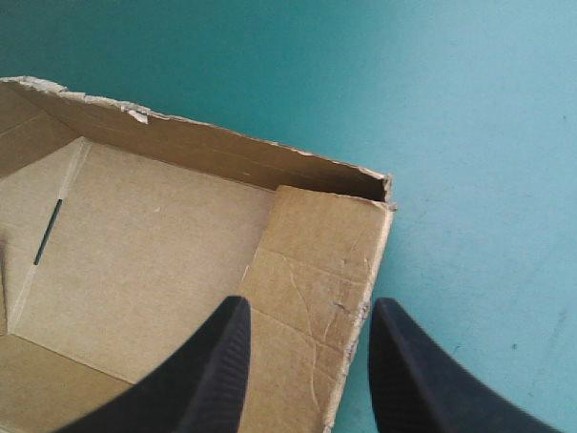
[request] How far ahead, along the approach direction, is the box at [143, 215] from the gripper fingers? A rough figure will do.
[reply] 10 in.
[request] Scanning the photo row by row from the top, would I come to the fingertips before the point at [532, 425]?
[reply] Yes.
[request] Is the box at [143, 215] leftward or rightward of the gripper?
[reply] Left.
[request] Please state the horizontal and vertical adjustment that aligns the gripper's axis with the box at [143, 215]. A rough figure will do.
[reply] 5 in left, then 3 in down.
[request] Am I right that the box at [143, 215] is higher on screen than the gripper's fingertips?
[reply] Yes.
